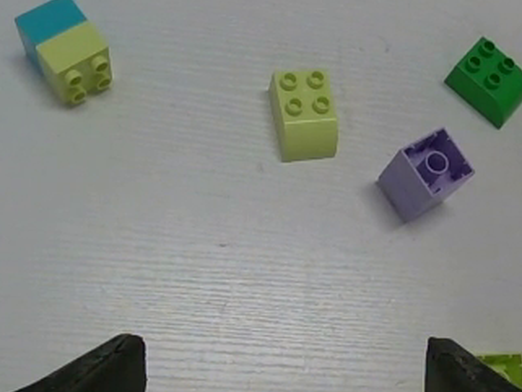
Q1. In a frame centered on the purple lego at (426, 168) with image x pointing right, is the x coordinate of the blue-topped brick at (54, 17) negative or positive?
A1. negative

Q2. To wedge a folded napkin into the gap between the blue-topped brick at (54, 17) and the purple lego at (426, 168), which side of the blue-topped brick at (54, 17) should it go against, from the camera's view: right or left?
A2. right

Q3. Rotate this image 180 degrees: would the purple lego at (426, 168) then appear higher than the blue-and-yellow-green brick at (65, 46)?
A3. yes

